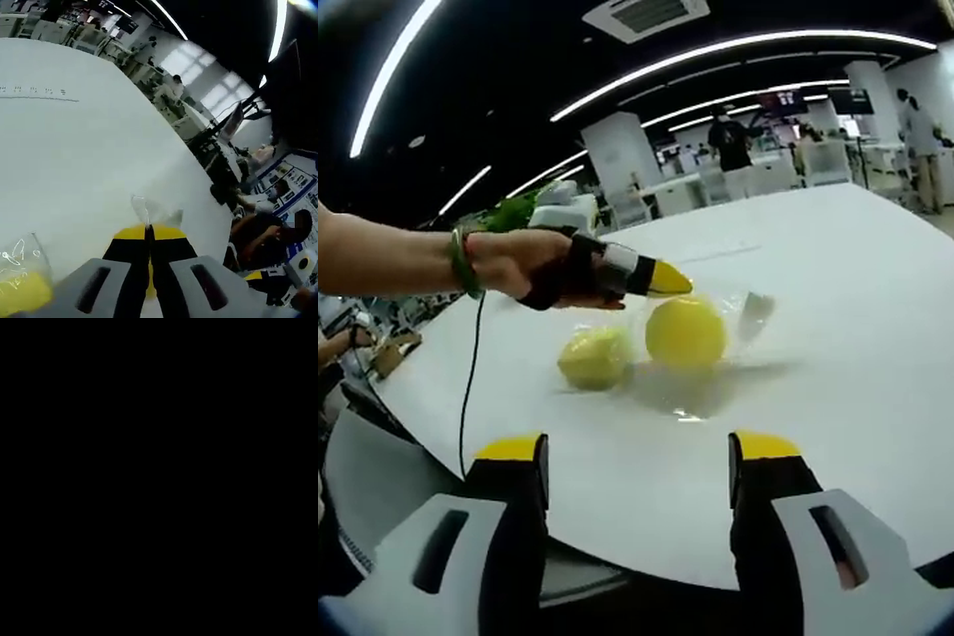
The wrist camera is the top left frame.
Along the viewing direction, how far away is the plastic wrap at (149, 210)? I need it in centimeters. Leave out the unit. 24.5
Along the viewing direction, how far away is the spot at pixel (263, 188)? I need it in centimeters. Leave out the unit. 270.5
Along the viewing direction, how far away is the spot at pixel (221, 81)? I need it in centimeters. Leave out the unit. 386.8
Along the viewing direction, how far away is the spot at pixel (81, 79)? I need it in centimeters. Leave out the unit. 36.3
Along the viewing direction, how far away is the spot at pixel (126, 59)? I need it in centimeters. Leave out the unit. 292.6
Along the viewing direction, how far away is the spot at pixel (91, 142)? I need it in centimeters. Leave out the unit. 24.8
